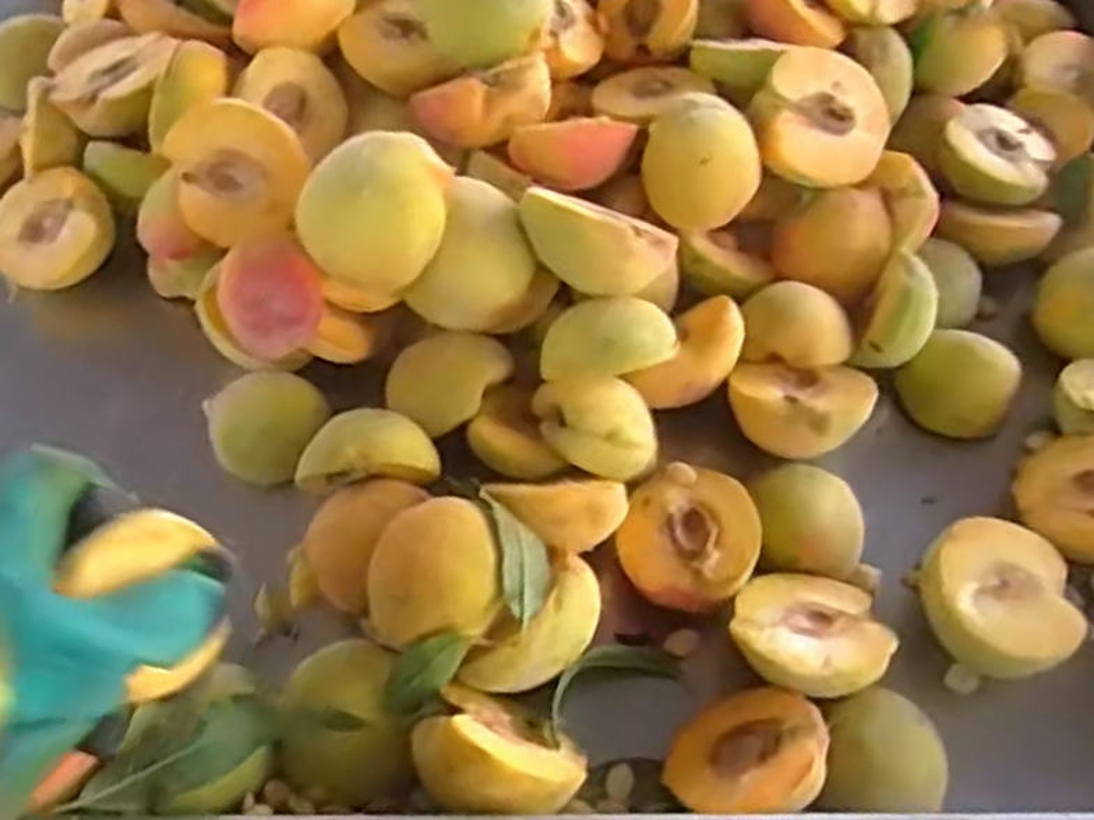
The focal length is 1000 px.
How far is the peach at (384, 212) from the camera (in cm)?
44.4
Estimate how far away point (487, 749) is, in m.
0.343
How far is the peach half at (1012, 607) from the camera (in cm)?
41.8
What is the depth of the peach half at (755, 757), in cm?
38.0
